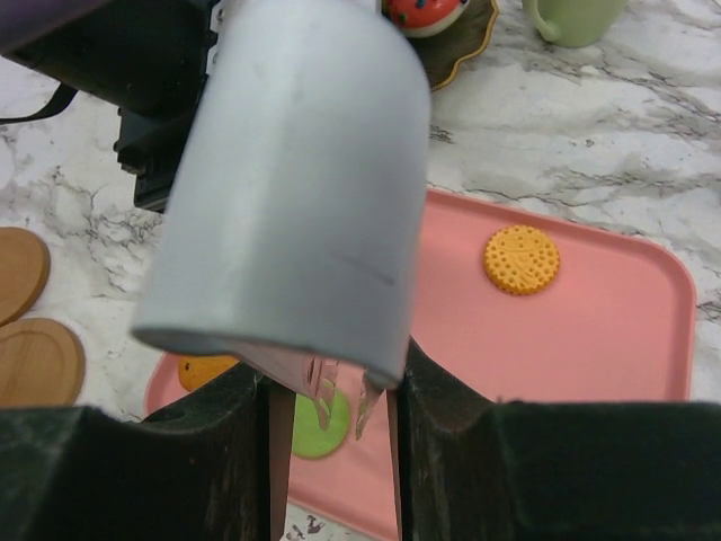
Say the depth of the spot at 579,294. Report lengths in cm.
I'd say 28.5 cm.
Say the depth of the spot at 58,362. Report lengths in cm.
I'd say 30.0 cm.
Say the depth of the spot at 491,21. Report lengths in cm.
I'd say 35.1 cm.
